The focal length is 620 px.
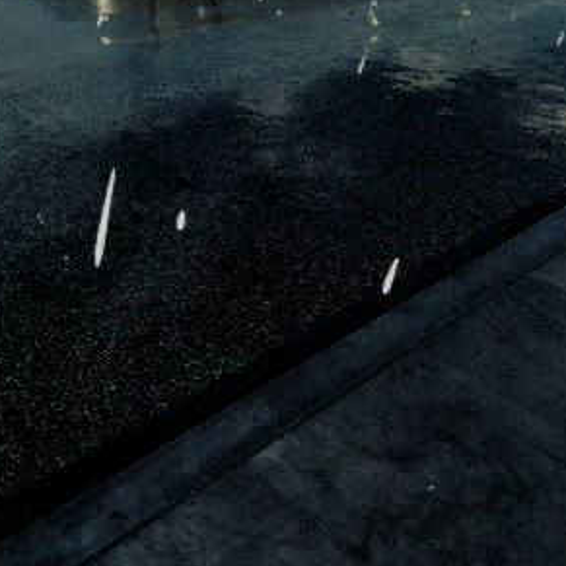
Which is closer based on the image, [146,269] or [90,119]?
[146,269]

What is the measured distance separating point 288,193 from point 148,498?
375 cm

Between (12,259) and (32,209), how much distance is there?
33.4 inches

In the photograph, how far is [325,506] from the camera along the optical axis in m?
2.78

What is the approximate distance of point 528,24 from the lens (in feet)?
37.2

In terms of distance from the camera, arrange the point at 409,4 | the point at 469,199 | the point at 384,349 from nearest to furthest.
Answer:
the point at 384,349
the point at 469,199
the point at 409,4

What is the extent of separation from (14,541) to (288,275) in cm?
284

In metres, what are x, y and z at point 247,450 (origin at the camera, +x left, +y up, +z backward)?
(0.18, -0.84, -3.01)

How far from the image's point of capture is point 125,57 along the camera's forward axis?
9492 mm

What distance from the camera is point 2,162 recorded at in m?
6.42

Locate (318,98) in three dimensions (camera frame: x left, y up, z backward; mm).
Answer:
(-415, 2272, -8150)

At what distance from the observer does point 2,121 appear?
7341 millimetres

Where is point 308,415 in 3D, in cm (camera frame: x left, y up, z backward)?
(-13, -71, -324)

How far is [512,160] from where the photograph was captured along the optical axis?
21.9 ft

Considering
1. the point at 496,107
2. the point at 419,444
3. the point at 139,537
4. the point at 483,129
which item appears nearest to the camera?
the point at 139,537

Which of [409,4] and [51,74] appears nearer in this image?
[51,74]

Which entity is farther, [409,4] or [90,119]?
[409,4]

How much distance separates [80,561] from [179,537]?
43cm

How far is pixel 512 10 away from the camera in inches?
478

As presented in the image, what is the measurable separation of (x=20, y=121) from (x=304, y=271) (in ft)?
14.5

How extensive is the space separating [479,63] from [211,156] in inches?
192

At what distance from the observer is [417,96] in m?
8.26

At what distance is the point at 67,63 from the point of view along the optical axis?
9.22 m
